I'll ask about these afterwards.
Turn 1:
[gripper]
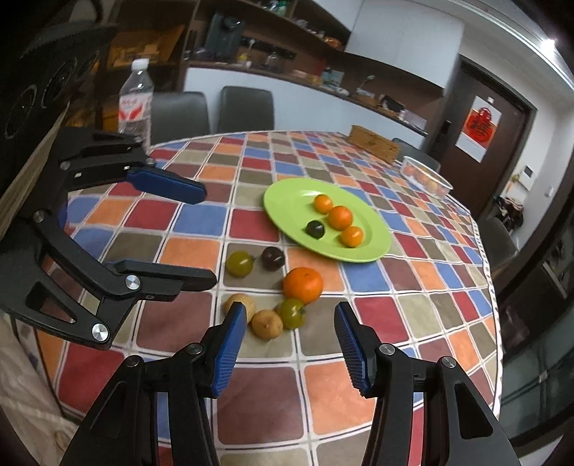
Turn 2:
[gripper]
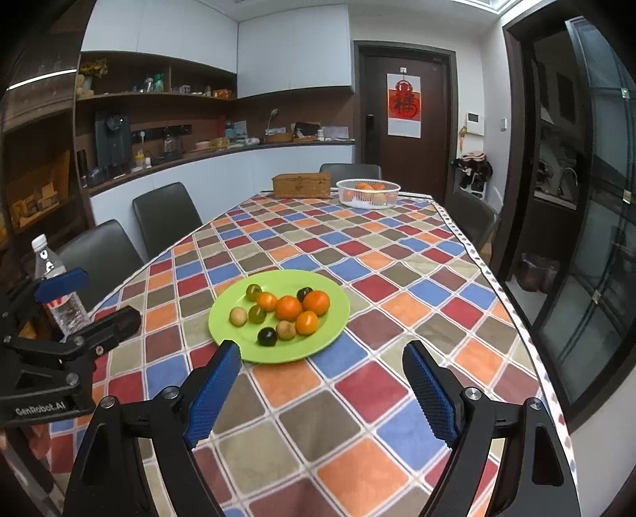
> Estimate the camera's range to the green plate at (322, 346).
About 29.6 centimeters.
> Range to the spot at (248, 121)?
About 201.7 centimeters.
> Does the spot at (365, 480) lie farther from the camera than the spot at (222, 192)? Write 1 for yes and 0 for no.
0
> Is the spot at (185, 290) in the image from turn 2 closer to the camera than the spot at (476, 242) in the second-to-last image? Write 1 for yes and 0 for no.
1
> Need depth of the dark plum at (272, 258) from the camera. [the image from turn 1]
About 23.9 centimeters.
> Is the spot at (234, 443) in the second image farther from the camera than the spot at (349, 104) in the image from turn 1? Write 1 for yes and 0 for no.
0
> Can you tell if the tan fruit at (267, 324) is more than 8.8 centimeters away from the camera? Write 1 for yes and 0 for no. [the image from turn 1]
1
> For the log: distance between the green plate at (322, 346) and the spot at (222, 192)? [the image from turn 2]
About 162.6 centimeters.
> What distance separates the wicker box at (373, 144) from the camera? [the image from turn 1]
About 90.4 centimeters.
